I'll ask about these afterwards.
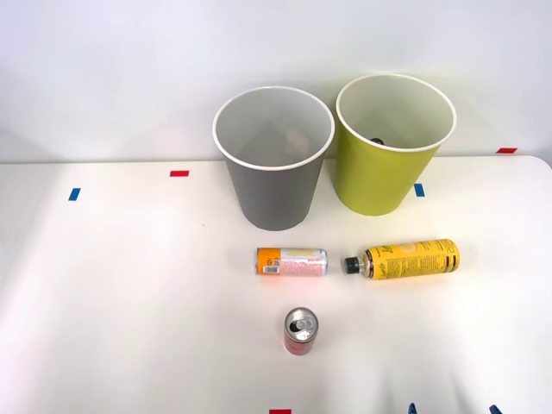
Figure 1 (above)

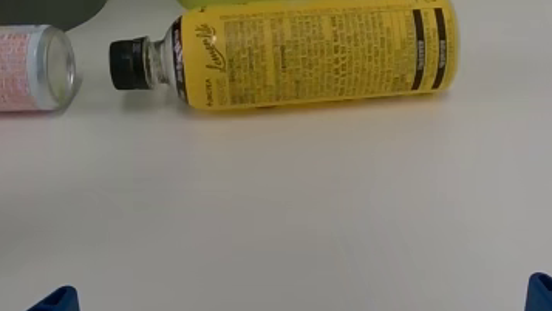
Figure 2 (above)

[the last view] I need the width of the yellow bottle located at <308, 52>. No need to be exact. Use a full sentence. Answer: Width-wise, the yellow bottle located at <308, 52> comes in at 63 mm.
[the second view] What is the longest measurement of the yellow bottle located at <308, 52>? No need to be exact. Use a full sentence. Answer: Taking its longest dimension, the yellow bottle located at <308, 52> measures about 203 mm.
